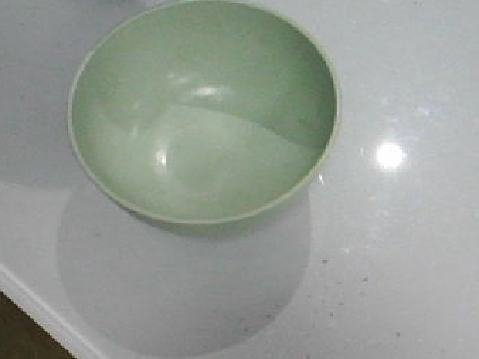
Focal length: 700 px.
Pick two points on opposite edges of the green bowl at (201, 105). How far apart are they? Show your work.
Real span: about 12.9 cm
Edges: (68, 112), (336, 112)
Apparent span = 336 - 68 = 268 px
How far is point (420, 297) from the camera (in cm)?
36.3
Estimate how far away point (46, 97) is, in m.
0.415
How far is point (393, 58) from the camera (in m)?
0.428
